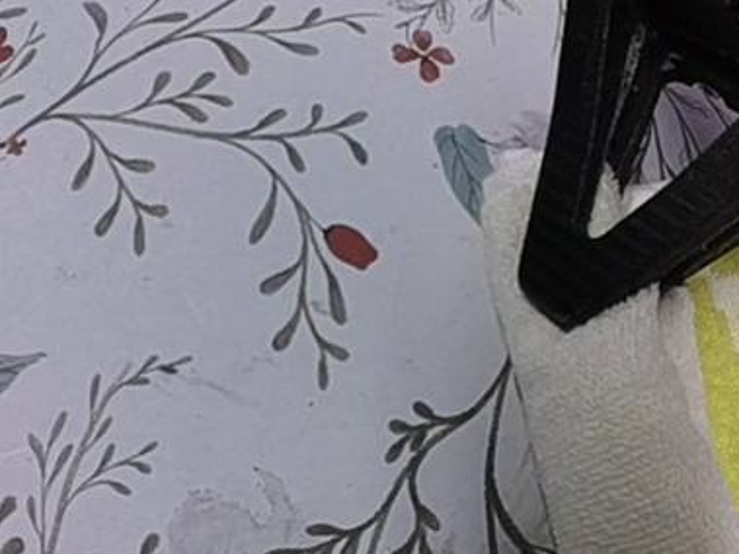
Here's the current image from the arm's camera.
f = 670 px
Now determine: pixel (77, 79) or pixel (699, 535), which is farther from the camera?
pixel (77, 79)

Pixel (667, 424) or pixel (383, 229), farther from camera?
pixel (383, 229)

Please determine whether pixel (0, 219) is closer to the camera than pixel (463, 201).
yes

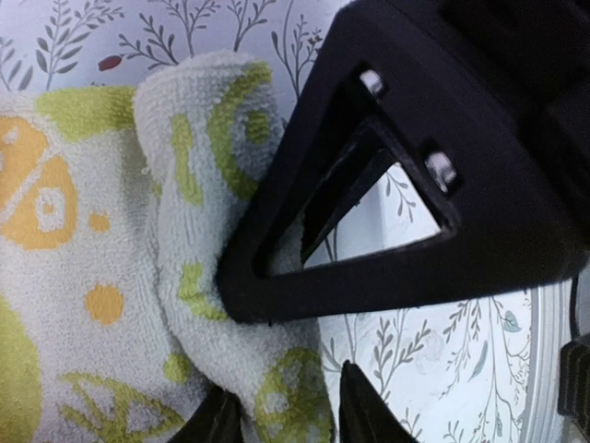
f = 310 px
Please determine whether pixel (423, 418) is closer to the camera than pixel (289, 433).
no

